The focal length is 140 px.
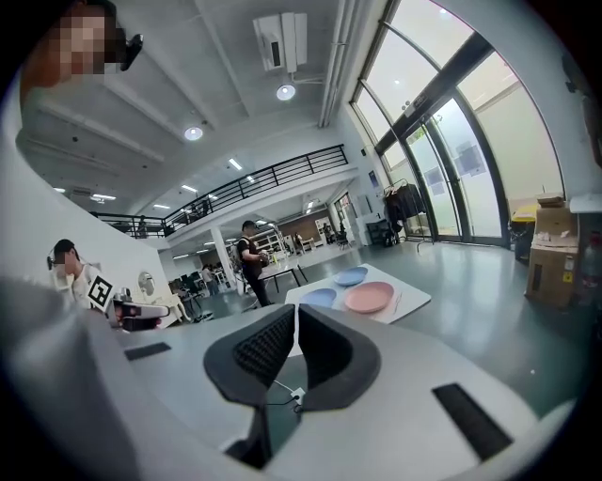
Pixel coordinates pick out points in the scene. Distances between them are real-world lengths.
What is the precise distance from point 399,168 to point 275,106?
456.9 centimetres

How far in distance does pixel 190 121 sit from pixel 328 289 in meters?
6.165

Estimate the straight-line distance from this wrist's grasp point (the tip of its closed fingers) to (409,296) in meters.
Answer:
0.695

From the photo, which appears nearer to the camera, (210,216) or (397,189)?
(397,189)

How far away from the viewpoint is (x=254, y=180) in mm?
4720

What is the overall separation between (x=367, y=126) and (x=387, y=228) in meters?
3.071

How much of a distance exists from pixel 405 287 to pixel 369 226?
13.609ft

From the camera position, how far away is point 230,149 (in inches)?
180.81

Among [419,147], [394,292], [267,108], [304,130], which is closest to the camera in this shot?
[394,292]

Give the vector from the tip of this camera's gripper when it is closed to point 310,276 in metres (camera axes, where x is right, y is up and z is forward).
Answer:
(0.294, -1.014, 3.625)

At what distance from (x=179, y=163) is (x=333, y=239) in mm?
7374

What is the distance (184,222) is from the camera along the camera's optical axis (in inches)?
191.77

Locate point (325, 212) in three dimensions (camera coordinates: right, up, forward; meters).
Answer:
(1.157, 1.085, 6.296)

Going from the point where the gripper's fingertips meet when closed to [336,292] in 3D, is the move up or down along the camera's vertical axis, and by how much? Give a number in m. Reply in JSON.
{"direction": "down", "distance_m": 0.275}

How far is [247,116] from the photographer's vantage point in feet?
13.606

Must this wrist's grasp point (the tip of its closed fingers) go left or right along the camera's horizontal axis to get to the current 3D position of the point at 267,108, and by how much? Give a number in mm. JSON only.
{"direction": "left", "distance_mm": 1144}

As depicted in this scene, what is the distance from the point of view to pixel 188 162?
4.506m

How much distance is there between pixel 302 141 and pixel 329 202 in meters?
2.791

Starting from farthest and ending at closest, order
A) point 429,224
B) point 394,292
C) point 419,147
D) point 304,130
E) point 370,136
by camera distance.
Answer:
point 304,130, point 370,136, point 429,224, point 419,147, point 394,292

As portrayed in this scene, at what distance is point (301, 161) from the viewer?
4.669 m

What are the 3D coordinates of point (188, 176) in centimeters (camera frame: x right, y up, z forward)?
(-448.6, 245.0, 463.1)

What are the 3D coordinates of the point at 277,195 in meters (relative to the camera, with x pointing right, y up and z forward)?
(-0.752, 1.337, 4.512)

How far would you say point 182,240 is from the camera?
182.46 inches

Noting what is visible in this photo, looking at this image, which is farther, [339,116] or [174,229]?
[174,229]

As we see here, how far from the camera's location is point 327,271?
3.635 m

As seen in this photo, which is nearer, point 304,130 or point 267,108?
point 267,108

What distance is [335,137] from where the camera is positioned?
471.1cm
